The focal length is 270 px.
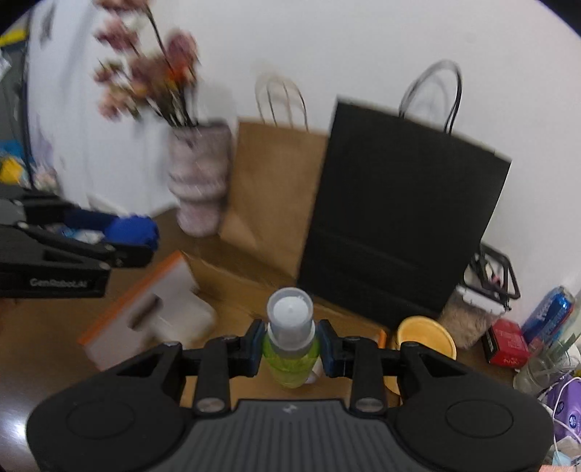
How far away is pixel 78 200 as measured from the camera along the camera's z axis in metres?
1.133

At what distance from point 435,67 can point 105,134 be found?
1.042 metres

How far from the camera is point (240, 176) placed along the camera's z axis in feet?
1.703

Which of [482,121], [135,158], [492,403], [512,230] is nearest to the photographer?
[492,403]

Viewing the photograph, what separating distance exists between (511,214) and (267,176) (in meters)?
0.452

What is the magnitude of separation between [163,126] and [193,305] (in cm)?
53.7

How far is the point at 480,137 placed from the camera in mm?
321

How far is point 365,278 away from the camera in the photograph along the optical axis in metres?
0.426

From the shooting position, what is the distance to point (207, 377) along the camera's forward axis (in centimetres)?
6.9

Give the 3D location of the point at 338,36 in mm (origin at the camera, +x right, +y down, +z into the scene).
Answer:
(80, -382, 335)

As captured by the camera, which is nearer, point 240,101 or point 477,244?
point 477,244

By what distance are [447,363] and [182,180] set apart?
539 mm

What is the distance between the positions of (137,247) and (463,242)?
1.241 feet

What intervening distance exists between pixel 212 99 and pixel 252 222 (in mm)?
301

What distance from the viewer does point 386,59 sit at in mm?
327

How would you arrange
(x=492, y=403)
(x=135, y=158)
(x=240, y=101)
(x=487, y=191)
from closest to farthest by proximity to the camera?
(x=492, y=403) → (x=487, y=191) → (x=240, y=101) → (x=135, y=158)

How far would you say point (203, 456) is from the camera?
3.9cm

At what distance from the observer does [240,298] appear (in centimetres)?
42.1

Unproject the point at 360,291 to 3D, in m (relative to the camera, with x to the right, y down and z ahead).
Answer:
(0.115, 0.050, 0.441)

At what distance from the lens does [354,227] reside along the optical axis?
395 mm

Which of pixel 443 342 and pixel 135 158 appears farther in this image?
pixel 135 158

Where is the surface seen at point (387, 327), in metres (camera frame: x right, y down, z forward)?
(0.167, 0.115, 0.444)
